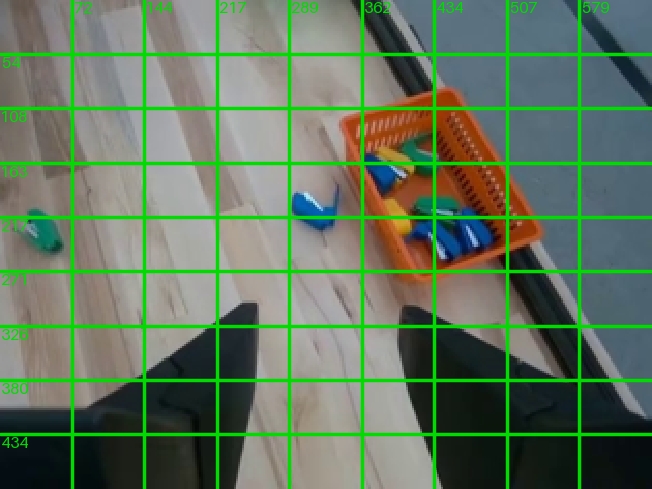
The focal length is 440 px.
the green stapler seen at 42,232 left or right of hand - left
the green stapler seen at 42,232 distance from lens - 363 millimetres
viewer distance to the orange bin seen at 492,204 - 377 millimetres
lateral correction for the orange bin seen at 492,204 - right
